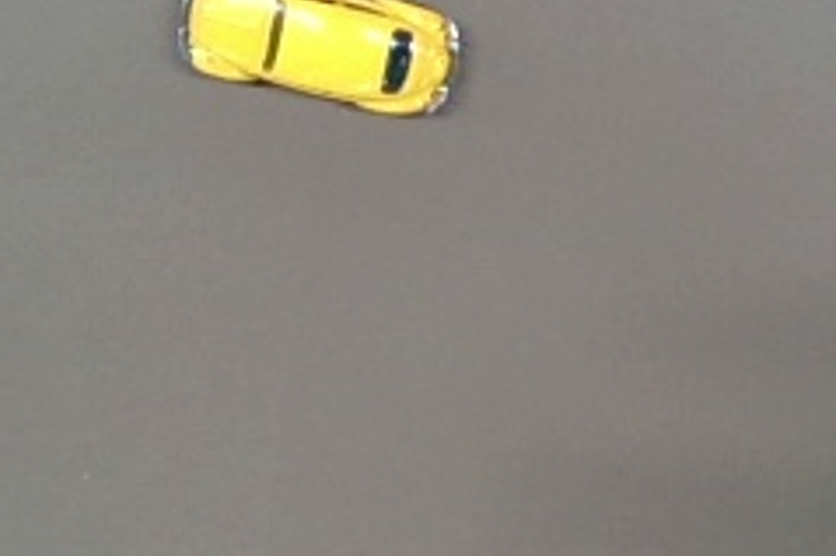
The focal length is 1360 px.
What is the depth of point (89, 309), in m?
0.59
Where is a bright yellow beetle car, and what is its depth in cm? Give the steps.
Location: (274, 26)
Edges: (183, 9), (457, 69)
Apparent size = sqrt((457 - 183)^2 + (69 - 9)^2) = 280 px
Actual size: about 11.2 cm
Depth = focal length * actual size / apparent size = 1360 * 11.2 / 280 = 54.4 cm
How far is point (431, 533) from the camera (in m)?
0.61
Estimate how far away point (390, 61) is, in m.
0.54
